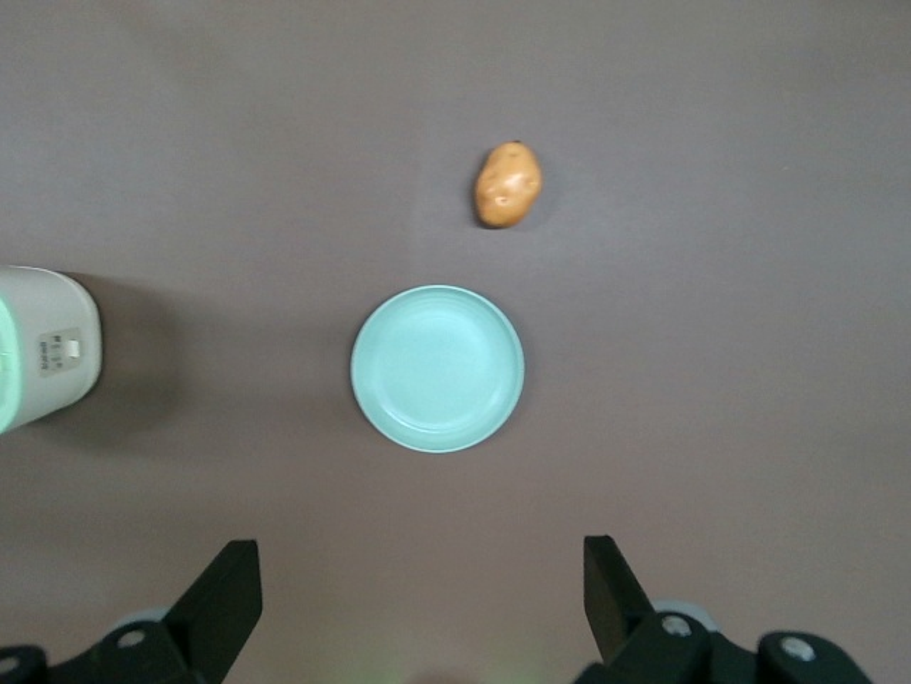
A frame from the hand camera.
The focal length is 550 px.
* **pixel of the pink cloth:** Not in frame
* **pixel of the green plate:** x=437, y=368
